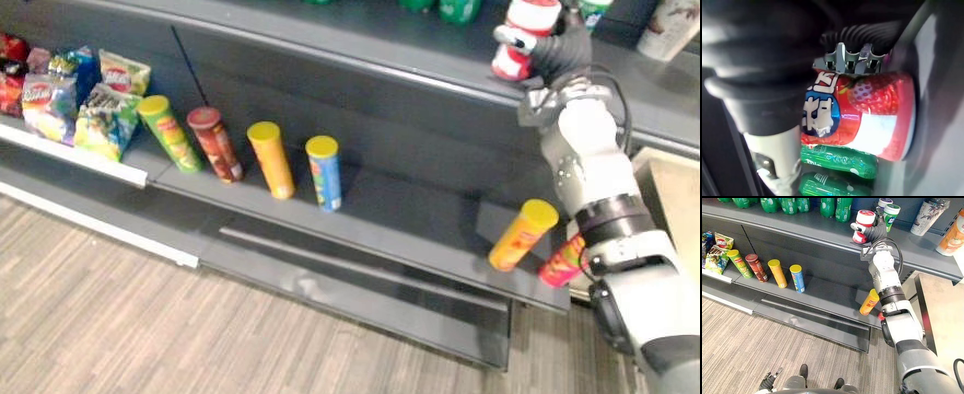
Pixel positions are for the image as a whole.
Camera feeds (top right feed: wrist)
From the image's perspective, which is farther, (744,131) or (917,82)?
(917,82)

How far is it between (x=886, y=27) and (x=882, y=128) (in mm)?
64

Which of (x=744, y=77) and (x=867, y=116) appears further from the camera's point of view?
(x=867, y=116)

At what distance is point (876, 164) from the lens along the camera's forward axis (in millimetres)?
237

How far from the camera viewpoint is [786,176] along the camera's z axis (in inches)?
2.97

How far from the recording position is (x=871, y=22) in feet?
0.227

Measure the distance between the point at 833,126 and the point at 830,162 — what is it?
18.8 cm

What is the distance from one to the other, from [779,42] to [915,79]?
0.091 m

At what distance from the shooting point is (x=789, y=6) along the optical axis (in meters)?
0.042

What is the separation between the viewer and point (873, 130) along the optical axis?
0.289 ft

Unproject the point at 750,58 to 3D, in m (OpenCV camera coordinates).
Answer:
(-0.029, -0.016, 0.045)

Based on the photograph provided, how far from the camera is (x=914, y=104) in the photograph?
8.1cm

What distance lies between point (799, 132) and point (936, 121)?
0.073 m

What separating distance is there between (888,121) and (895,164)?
75mm

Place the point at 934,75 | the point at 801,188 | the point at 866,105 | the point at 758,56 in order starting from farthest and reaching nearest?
1. the point at 801,188
2. the point at 866,105
3. the point at 934,75
4. the point at 758,56

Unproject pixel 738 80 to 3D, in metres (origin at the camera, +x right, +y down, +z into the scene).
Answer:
(-0.036, -0.009, 0.049)

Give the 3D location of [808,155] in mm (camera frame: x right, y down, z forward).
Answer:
(-44, 107, 254)

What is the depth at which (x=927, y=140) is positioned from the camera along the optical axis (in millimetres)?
71

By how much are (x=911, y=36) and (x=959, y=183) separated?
0.332 feet

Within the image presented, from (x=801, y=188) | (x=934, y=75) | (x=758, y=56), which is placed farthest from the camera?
(x=801, y=188)

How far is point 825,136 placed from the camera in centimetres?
9.3

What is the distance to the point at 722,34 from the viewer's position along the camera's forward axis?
0.133ft
